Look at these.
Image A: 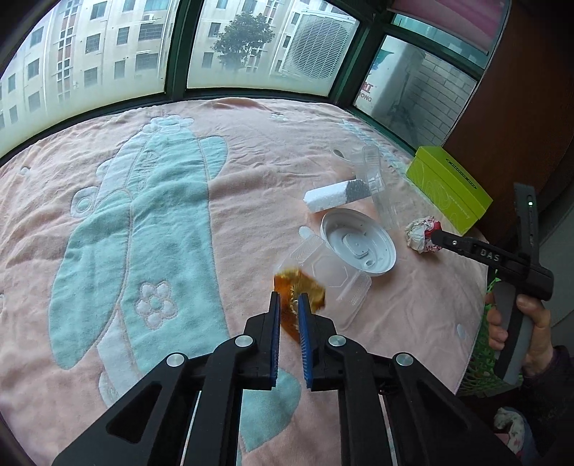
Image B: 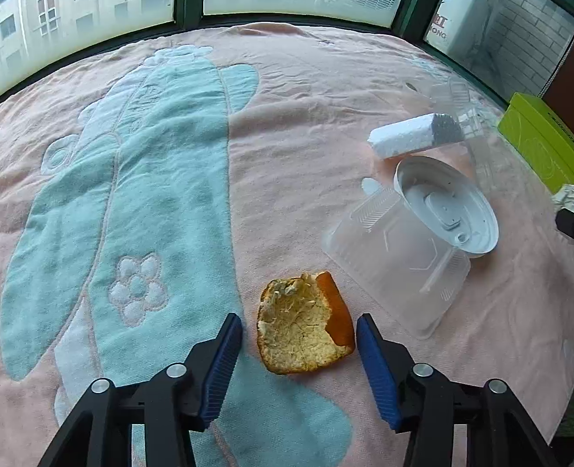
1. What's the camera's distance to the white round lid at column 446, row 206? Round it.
About 18 centimeters
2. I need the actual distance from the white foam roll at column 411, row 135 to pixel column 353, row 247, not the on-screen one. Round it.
About 9 centimeters
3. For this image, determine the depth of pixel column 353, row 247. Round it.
About 14 centimeters
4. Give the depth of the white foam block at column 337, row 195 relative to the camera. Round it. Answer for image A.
About 22 centimeters
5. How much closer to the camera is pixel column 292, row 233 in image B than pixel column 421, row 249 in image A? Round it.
11 centimeters
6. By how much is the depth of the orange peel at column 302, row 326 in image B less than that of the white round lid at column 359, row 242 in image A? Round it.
14 centimeters
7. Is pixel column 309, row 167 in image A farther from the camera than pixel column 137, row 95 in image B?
Yes
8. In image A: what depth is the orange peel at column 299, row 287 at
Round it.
About 13 centimeters
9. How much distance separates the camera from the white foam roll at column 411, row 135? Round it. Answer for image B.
About 16 centimeters
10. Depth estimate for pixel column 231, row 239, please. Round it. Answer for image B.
About 15 centimeters
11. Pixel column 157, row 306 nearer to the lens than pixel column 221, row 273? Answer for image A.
Yes
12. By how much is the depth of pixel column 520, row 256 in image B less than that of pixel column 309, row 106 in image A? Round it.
43 centimeters
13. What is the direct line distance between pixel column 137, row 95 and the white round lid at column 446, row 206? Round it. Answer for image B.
About 32 centimeters
